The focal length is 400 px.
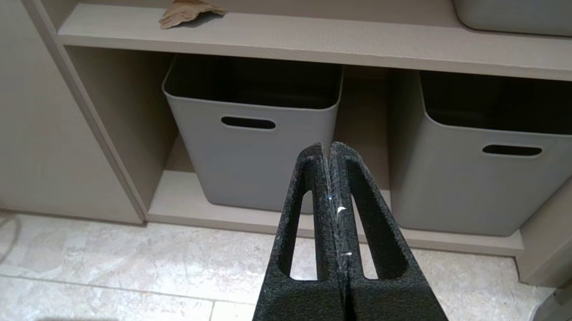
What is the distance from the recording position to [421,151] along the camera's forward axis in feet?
1.883

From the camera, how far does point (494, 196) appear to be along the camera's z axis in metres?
0.627

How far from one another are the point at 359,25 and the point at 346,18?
20 millimetres

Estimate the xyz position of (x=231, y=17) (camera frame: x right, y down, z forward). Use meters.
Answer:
(-0.067, -0.174, 0.495)

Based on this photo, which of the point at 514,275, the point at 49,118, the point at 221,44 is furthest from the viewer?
the point at 514,275

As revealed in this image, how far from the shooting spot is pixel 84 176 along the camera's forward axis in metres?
0.683

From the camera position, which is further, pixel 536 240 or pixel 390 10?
pixel 536 240

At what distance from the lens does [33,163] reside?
2.184ft

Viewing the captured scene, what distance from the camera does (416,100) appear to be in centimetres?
57.6

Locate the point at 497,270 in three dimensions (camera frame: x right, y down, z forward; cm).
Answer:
(40.2, 20.9, 75.0)

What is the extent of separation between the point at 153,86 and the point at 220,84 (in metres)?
0.134

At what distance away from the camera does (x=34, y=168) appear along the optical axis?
2.229 ft

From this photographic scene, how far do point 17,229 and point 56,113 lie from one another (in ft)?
1.253

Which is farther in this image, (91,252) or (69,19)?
(91,252)

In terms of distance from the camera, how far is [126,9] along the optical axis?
0.508 m

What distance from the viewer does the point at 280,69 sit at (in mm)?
851

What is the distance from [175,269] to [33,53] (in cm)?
43.6

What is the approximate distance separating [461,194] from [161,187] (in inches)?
22.18

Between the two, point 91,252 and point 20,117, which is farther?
point 91,252

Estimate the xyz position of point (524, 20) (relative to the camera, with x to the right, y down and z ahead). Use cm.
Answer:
(26.6, -15.6, 44.5)

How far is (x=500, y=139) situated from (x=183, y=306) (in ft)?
1.885

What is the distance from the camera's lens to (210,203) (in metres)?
0.798

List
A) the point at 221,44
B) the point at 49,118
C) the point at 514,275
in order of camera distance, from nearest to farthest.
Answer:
1. the point at 221,44
2. the point at 49,118
3. the point at 514,275
